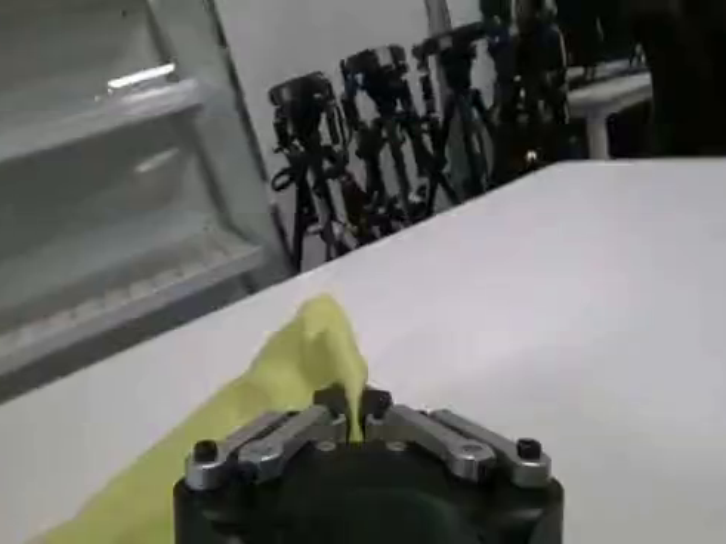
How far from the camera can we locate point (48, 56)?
1139 mm

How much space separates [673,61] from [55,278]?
1.430 metres

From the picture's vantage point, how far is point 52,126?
85.3 centimetres

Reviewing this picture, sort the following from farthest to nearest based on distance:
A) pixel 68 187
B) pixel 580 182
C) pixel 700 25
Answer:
1. pixel 68 187
2. pixel 700 25
3. pixel 580 182

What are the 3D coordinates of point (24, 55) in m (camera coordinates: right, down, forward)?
(-0.820, -0.525, 1.113)

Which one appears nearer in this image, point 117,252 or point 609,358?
point 609,358

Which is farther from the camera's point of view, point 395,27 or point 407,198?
point 395,27

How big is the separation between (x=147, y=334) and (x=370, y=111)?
88.3cm

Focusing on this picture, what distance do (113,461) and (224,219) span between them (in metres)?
1.053

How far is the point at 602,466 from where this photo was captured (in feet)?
0.843

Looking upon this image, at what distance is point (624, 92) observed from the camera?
62.10 inches

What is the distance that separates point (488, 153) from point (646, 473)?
1.422m

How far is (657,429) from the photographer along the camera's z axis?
273 mm

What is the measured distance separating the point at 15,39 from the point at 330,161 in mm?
808

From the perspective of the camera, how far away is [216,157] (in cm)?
118.0

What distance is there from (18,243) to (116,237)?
0.226m

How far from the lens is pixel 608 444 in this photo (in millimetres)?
270

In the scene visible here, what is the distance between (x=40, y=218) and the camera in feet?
3.783

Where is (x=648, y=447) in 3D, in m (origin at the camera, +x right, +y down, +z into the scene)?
(0.147, 0.091, 0.262)

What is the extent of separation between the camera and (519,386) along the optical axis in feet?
1.089

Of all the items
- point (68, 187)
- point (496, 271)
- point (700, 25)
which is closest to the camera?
point (496, 271)

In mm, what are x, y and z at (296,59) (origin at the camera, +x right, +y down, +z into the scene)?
(-224, -705, 1612)

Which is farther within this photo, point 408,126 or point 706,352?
point 408,126
